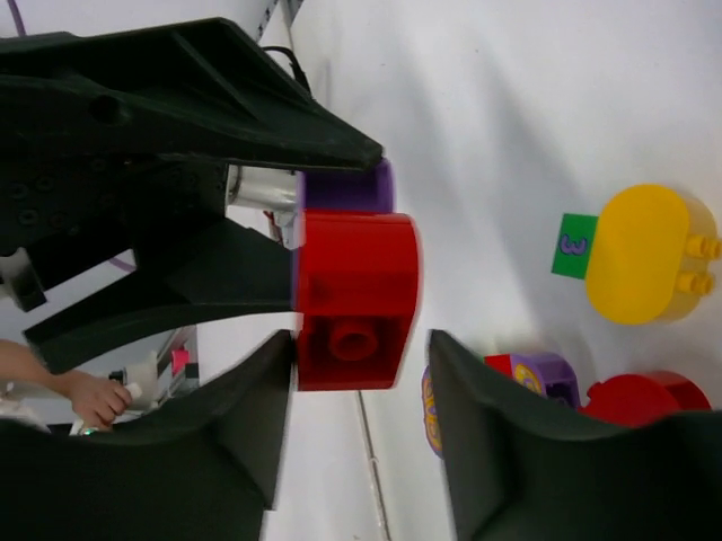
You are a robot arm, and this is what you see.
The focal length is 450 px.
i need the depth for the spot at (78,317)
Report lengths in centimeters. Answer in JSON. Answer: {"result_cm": 16.5}
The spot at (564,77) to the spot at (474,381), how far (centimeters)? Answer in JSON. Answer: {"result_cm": 23.8}
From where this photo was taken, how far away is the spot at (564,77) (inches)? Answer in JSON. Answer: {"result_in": 10.4}
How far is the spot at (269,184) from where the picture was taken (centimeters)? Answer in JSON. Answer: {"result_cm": 50.0}
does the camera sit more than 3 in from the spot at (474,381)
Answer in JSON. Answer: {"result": true}
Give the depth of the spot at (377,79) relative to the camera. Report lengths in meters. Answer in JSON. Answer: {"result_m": 0.428}
